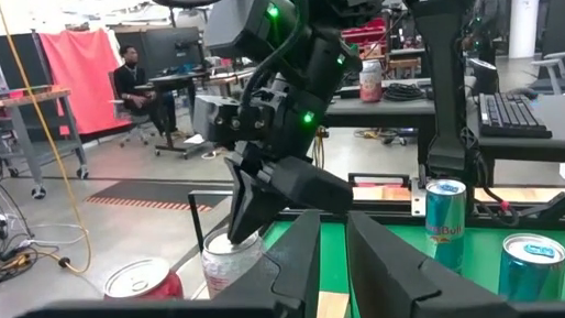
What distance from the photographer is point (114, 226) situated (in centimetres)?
278.8

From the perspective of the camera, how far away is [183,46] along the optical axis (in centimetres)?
391.9

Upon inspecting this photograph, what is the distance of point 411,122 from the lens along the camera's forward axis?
957 mm

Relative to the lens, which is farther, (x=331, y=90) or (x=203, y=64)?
(x=203, y=64)

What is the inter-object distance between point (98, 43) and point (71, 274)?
4030mm

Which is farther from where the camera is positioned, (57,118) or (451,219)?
(57,118)

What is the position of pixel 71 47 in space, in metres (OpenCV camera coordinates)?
(-2.839, -1.501, 4.953)

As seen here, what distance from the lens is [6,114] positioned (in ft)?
12.346

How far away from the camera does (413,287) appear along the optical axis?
0.060 metres

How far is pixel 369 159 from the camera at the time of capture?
3.283 m

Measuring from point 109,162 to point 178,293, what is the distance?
4.627 meters

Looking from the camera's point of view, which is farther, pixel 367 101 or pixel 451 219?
pixel 367 101

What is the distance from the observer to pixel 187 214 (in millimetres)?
2805

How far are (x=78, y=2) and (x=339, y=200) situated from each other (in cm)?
626.0

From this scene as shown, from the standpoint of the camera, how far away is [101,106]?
5291 mm

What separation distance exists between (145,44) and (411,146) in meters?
2.943

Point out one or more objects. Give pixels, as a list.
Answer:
- seated person (126, 84)

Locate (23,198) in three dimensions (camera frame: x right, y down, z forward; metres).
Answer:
(-2.534, 0.389, 3.594)
